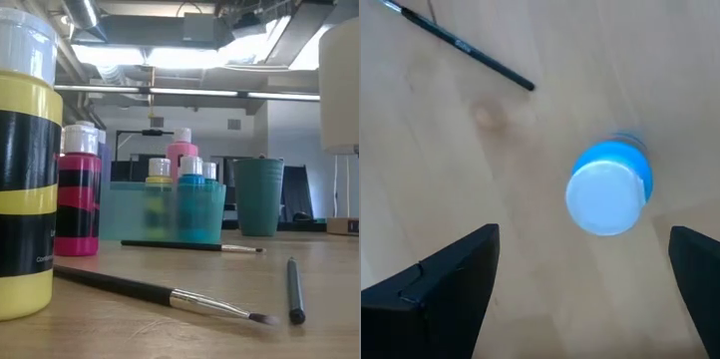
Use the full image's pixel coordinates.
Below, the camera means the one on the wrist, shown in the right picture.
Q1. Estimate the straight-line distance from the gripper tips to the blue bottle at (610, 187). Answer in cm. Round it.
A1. 2 centimetres

